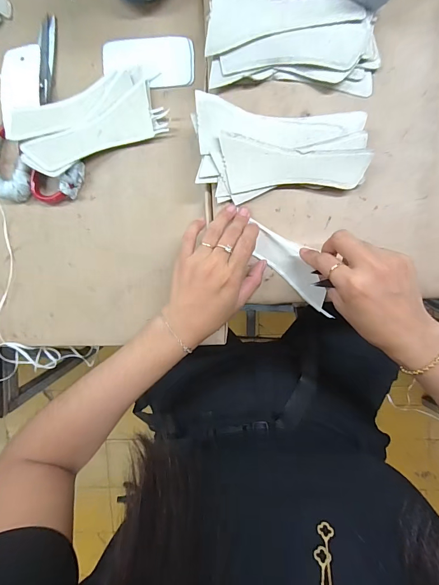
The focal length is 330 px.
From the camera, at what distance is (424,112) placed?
1.134ft

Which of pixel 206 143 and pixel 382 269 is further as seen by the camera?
pixel 206 143

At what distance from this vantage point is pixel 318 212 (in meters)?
0.37

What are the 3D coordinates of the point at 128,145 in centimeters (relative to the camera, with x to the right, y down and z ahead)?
(-11.1, -18.1, 39.8)

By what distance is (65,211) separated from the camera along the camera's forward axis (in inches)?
16.32

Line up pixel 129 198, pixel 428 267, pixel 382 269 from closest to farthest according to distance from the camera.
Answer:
pixel 382 269 < pixel 428 267 < pixel 129 198

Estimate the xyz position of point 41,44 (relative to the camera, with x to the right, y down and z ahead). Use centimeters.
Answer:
(-21.1, -29.3, 38.4)

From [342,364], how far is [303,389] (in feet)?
0.45

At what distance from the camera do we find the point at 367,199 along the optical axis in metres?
0.36

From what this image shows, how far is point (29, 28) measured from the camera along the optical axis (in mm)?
392

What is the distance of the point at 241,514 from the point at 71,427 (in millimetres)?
189

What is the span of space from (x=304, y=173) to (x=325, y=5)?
159 mm

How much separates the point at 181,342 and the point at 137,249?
15.2 centimetres

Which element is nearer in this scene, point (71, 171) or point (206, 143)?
point (206, 143)

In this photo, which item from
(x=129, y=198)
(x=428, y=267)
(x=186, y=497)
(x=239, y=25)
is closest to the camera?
(x=186, y=497)

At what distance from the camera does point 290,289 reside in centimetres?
37.8

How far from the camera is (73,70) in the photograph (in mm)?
392

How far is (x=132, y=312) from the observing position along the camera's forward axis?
0.43 meters

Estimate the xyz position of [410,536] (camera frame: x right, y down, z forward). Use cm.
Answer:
(11.5, 14.6, 19.5)

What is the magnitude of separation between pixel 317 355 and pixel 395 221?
0.682 feet

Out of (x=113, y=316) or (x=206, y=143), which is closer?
(x=206, y=143)

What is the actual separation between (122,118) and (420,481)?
58.31 inches

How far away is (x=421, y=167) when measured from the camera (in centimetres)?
35.1
